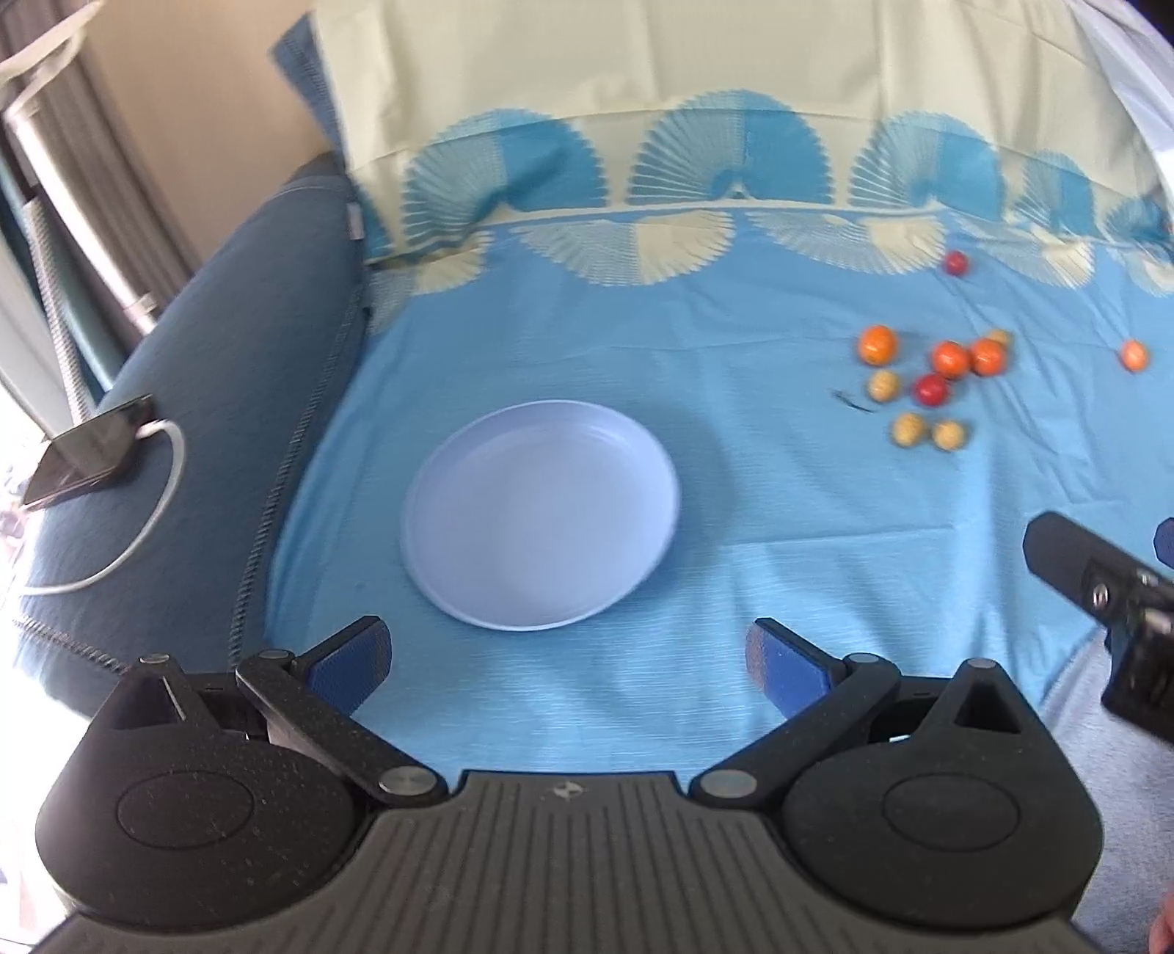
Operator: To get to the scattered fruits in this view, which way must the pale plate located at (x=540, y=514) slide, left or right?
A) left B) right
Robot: B
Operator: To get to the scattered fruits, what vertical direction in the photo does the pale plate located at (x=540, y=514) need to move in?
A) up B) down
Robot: A
